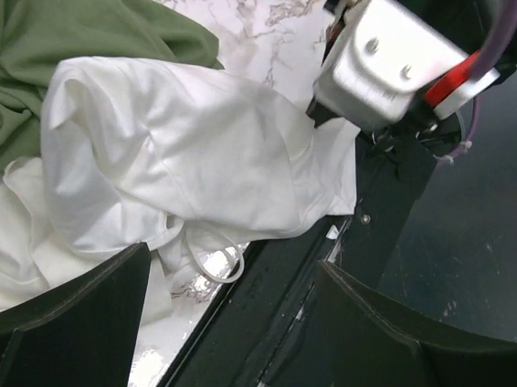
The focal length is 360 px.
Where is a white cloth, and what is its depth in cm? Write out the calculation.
Location: (188, 160)
Edge pixels: (145, 59), (158, 317)
Size in the image = √((158 − 145)² + (317 − 59)²) = 258 px
Physical size ≈ 17.7 cm
Distance = focal length × physical size ÷ size in the image = 360 × 17.7 ÷ 258 = 24.7 cm
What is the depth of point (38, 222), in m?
0.214
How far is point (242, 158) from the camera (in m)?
0.278
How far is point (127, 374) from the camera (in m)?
0.126
